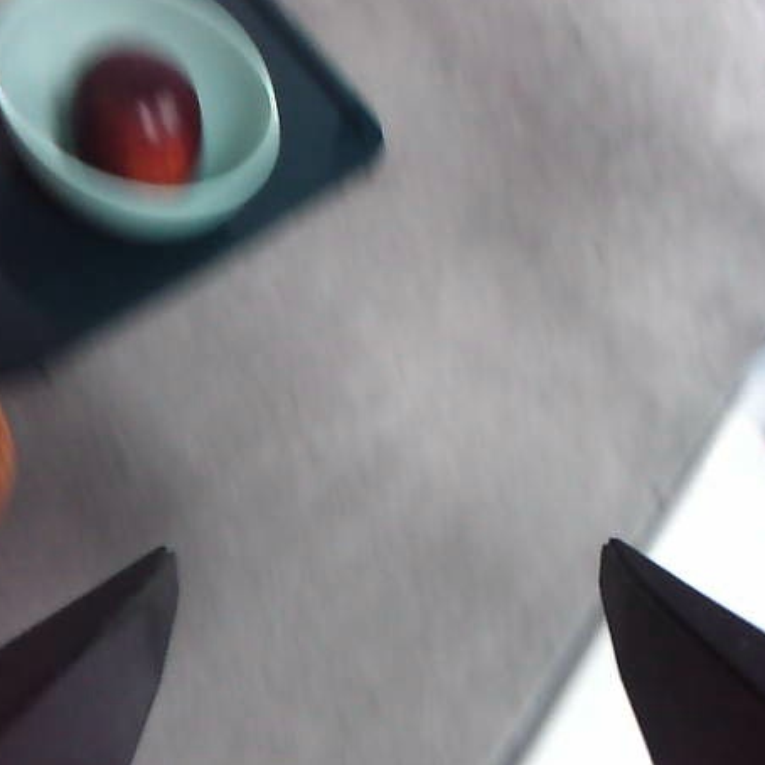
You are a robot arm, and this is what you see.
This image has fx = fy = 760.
Query: Please check if the plum at column 139, row 118's width goes beyond 30 millimeters.
Result: Yep.
Query: So how far is the bowl at column 238, row 95 from the plum at column 139, row 118? Measure in millimeters. A rough figure will do.
Result: 66 millimeters.
Query: What's the distance to the plum at column 139, row 118 from the camera position? Measure in millimeters. A rough figure will do.
Result: 338 millimeters.
